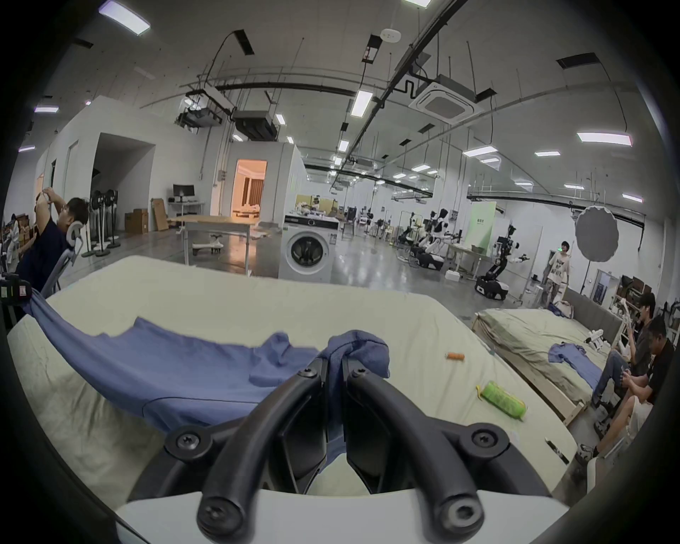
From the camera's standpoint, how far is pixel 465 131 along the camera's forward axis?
538.2 cm

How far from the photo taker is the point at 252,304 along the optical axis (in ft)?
2.391

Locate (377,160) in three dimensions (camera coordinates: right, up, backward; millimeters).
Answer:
(1701, 5172, -8294)

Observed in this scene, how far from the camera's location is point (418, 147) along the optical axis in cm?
705.0

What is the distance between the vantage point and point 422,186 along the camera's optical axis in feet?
26.057

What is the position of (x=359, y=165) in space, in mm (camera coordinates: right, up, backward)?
(820, 4577, -7851)

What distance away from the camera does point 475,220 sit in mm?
4761

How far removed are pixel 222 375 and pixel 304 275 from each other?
1858 mm

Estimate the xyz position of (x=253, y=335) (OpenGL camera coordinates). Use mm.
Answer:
(-264, -192, -561)

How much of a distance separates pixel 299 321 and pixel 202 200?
689.7 cm

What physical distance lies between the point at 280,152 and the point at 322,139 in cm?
287.3

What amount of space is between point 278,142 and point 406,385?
7.584m

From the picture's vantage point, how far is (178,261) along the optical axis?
94.20 inches

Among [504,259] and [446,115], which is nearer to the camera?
[446,115]

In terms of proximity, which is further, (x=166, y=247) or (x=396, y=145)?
(x=396, y=145)

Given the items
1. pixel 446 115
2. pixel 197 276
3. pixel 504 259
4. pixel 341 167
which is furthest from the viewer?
pixel 341 167

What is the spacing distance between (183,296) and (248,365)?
47.7 centimetres

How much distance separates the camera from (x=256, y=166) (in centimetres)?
631.3

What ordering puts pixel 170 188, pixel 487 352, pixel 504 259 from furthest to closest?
pixel 170 188 → pixel 504 259 → pixel 487 352

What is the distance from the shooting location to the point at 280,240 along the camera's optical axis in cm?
518.8

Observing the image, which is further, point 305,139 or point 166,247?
point 305,139

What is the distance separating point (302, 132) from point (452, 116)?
7.137m

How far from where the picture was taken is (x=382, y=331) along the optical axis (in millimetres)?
711
